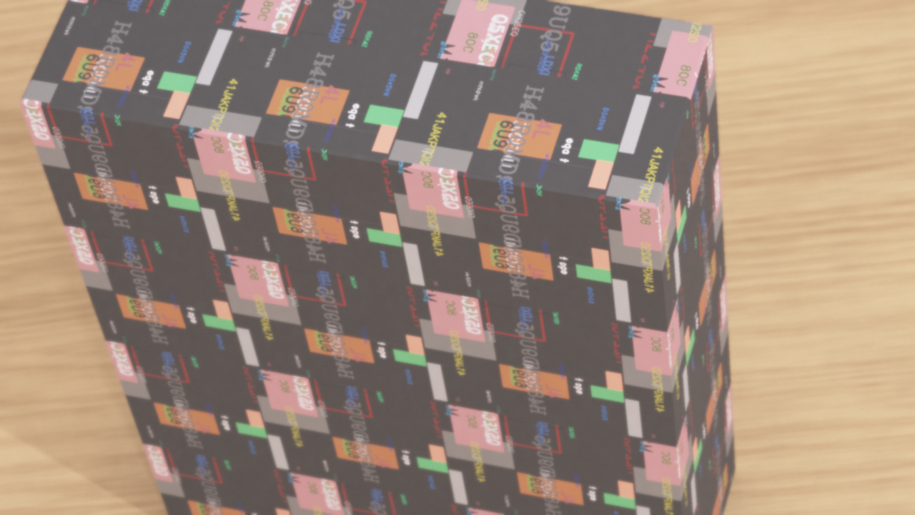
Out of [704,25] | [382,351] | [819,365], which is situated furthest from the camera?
[819,365]

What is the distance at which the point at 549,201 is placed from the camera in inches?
26.16

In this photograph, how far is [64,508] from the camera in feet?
2.835

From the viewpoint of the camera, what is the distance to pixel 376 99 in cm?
68.1

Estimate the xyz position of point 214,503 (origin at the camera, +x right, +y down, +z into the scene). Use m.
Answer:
(-0.070, 0.071, 0.835)

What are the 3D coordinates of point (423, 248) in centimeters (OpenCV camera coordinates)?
(-0.8, -0.2, 69.5)

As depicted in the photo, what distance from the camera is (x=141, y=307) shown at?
0.756 meters

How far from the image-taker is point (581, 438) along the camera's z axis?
74.7 cm

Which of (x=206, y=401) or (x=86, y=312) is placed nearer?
(x=206, y=401)

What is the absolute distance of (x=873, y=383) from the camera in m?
0.860

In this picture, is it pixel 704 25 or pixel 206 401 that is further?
pixel 206 401

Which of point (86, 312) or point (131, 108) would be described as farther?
point (86, 312)

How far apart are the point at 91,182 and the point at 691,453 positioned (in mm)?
175

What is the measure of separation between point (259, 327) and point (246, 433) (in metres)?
0.057

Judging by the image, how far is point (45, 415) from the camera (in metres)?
0.884

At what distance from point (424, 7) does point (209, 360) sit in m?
0.127

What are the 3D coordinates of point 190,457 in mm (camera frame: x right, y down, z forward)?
(-75, 56, 816)

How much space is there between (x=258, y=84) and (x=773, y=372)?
0.788 feet

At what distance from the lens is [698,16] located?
950 mm

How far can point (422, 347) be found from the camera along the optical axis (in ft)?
2.403

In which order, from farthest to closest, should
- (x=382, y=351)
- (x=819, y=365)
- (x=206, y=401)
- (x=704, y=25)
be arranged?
(x=819, y=365)
(x=206, y=401)
(x=382, y=351)
(x=704, y=25)

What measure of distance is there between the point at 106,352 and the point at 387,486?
0.452ft

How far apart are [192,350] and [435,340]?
75mm
